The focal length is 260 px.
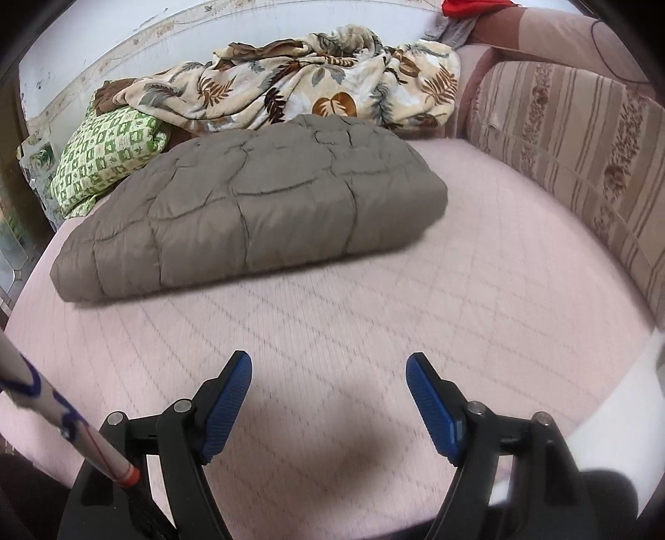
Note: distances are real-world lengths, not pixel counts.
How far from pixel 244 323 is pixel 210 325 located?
37mm

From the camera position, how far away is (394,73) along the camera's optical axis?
50.3 centimetres

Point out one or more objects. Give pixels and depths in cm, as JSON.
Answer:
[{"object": "leaf-print blanket", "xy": [315, 87], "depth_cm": 50.0}]

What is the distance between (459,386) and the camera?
0.17m

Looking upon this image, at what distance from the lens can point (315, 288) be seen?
25.1cm

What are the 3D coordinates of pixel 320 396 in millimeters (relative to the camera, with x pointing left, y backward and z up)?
(6, -176, -82)

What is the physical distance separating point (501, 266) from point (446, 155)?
38.3 centimetres

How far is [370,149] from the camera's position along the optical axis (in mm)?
261

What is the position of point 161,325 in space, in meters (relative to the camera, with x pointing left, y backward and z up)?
(0.178, -0.228, -0.043)

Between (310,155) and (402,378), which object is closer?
(402,378)

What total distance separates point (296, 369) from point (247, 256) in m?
0.11

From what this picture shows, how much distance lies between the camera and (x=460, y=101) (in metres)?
0.53

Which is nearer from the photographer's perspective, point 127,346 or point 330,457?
point 330,457

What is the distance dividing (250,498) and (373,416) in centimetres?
11.0

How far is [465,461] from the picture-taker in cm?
4.9

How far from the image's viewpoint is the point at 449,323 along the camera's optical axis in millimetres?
209

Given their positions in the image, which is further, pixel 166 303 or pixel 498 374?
pixel 166 303

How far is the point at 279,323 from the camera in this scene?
8.84 inches
